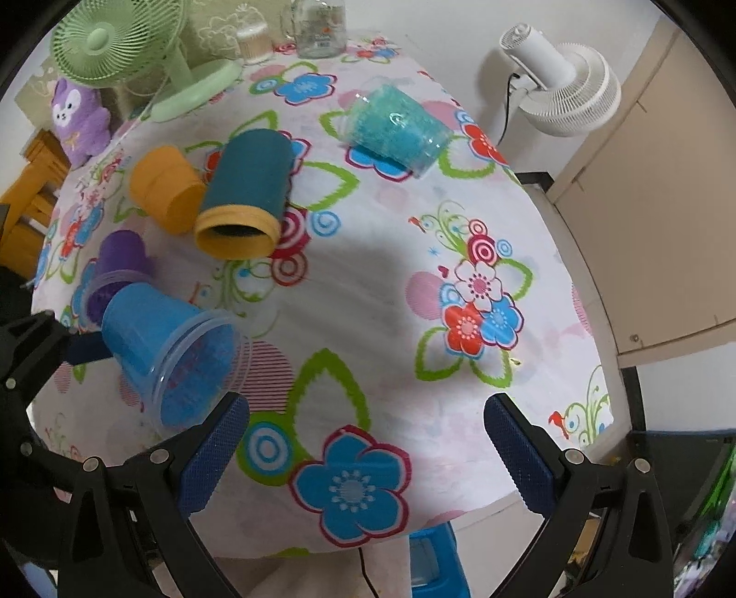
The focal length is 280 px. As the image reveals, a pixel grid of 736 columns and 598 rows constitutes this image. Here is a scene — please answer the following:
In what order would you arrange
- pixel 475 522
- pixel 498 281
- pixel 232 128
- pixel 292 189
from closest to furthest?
pixel 498 281
pixel 292 189
pixel 232 128
pixel 475 522

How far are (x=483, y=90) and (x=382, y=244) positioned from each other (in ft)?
2.40

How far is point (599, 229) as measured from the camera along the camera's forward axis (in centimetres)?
84.5

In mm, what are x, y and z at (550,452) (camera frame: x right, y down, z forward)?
(56, 42, 65)

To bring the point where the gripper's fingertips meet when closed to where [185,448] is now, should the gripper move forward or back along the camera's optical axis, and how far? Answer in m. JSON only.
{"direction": "back", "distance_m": 0.062}

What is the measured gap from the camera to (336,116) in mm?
259

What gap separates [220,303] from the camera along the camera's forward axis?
20.6 cm

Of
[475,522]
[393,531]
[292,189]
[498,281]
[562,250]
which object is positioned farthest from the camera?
[562,250]

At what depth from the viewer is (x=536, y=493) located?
0.06m

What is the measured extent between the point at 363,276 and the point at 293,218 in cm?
8.0

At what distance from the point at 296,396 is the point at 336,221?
0.458ft

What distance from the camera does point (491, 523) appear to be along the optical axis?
2.405 ft

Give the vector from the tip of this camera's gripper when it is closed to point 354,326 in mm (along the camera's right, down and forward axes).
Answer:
(-9, -28, 71)

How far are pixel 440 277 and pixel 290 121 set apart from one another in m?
0.24

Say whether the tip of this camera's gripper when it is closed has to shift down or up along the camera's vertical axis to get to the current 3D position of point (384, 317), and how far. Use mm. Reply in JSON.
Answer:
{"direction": "up", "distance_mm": 35}

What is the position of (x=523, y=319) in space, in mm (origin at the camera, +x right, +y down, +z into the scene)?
(126, 4, 201)

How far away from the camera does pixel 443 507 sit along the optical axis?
0.546 feet

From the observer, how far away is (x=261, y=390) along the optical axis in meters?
0.19

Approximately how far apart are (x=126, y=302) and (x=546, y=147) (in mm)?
1317

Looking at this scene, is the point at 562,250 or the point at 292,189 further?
the point at 562,250

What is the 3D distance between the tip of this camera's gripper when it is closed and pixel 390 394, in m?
0.06

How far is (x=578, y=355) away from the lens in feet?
0.63

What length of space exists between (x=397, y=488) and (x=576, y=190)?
132.8 centimetres

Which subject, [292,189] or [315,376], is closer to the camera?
[315,376]

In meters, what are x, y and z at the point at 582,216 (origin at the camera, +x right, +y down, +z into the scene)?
(0.953, -0.432, 0.922)

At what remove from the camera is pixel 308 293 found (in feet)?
0.68

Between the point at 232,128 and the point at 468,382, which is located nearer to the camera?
the point at 468,382
